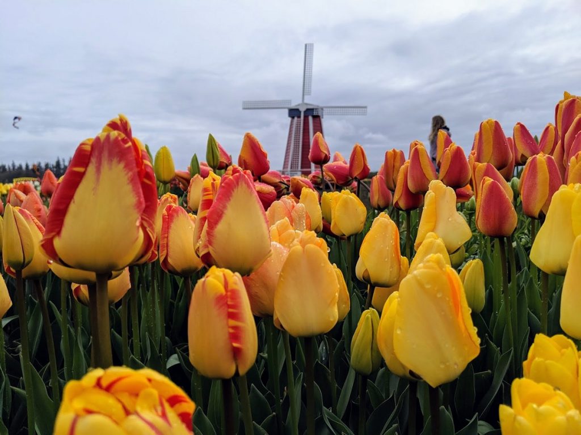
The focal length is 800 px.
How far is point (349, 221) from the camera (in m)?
0.847
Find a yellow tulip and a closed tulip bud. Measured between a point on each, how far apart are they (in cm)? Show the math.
Yellow tulip: pixel (434, 323), depth ≈ 43.1 cm
Closed tulip bud: pixel (98, 209), depth ≈ 41.0 cm
Difference across the image ≈ 18.6 cm
Depth difference = 43.1 − 41.0 = 2.1 cm
Straight-line distance = √(difference across the image² + depth difference²) = √(18.6² + 2.1²) = 18.7 cm
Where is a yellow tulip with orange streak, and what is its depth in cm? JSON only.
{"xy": [221, 325], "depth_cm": 42.0}
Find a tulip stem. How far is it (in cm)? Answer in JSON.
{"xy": [49, 340], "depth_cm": 65.3}
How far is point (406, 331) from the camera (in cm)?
43.7
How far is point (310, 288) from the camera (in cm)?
48.1
